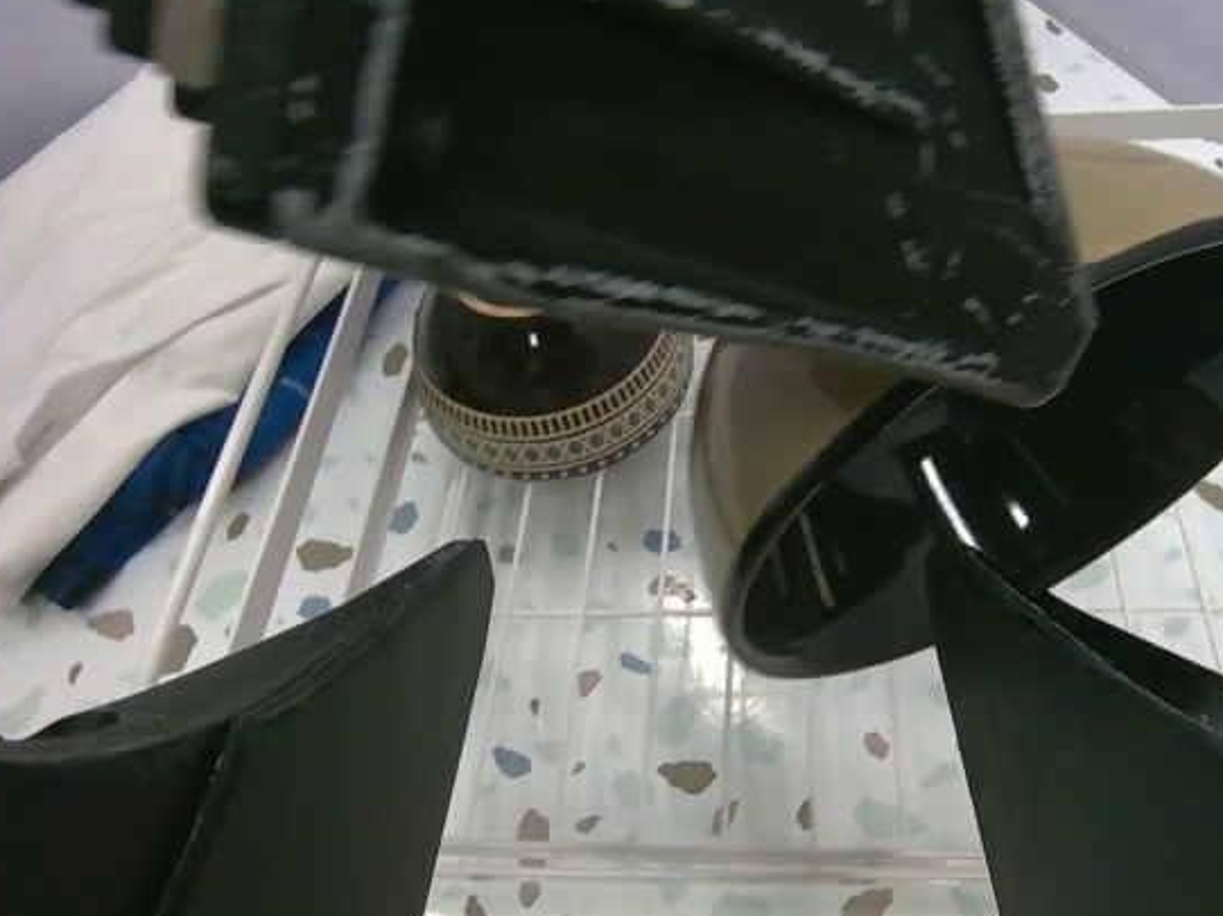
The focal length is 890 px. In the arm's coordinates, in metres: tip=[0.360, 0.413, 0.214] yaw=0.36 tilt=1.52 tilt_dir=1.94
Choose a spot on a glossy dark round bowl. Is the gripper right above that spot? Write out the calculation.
Glossy dark round bowl: pixel (530, 396)
Spot straight below the gripper: (703, 564)
Error right in the picture ≈ -0.069 m
Error up in the picture ≈ 0.128 m
Picture right, in the arm's axes = (cos(yaw), sin(yaw)) = (cos(0.36), sin(0.36)) = (0.936, 0.352)
Picture up, in the arm's axes = (-sin(yaw), cos(yaw)) = (-0.352, 0.936)
Move = error right × picture right + error up × picture up = -0.069 × (0.936, 0.352) + 0.128 × (-0.352, 0.936) = (-0.110, 0.096) m
New position = tip + move = (0.360, 0.413) + (-0.110, 0.096) = (0.250, 0.509) m
Length of the move = √((-0.110)² + 0.096²) = 0.146 m
Lined up (within 0.02 m)? 0.146 ≥ 0.02, so no
